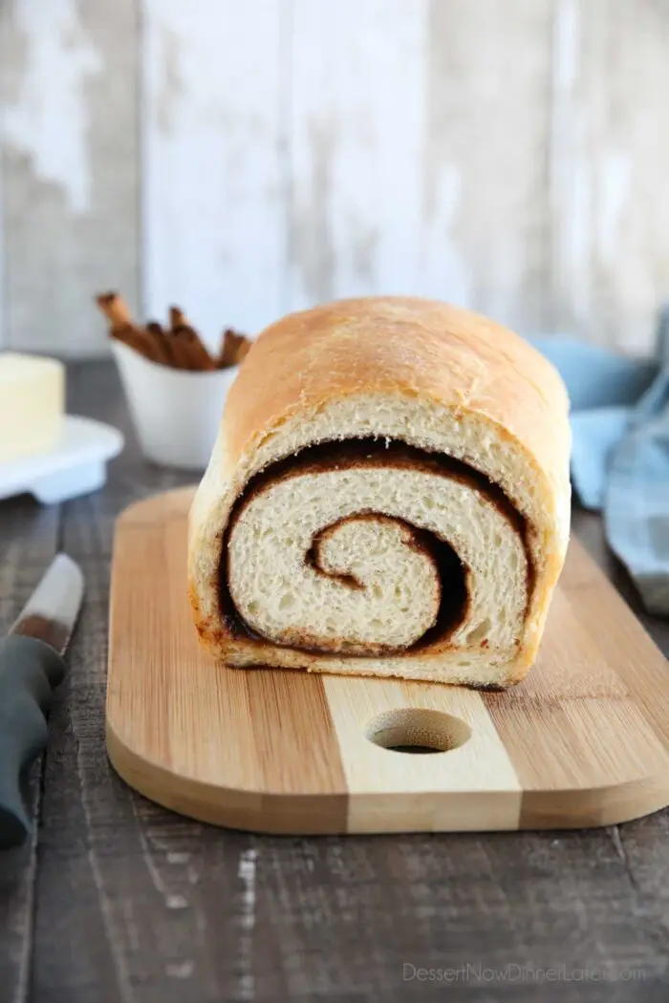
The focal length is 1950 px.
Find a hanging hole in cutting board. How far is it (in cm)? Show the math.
Location: (418, 730)
Edges: (365, 729), (470, 733)
Apparent span = sqrt((470 - 365)**2 + (733 - 729)**2) = 105 px
Actual span ~ 3.4 cm
Distance from the camera = focal length * actual span / apparent span = 1950 * 3.4 / 105 = 63.1 cm
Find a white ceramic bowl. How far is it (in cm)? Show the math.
Location: (174, 408)
Edges: (118, 341), (210, 454)
Apparent span = sqrt((210 - 118)**2 + (454 - 341)**2) = 146 px
Actual span ~ 6.5 cm
Distance from the camera = focal length * actual span / apparent span = 1950 * 6.5 / 146 = 86.8 cm
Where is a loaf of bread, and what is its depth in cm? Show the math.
Location: (384, 499)
Edges: (264, 664), (505, 330)
Apparent span = sqrt((505 - 264)**2 + (664 - 330)**2) = 412 px
Actual span ~ 13.4 cm
Distance from the camera = focal length * actual span / apparent span = 1950 * 13.4 / 412 = 63.4 cm
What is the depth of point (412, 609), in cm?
64.2
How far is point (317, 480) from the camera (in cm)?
62.6
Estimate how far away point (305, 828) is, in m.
0.570
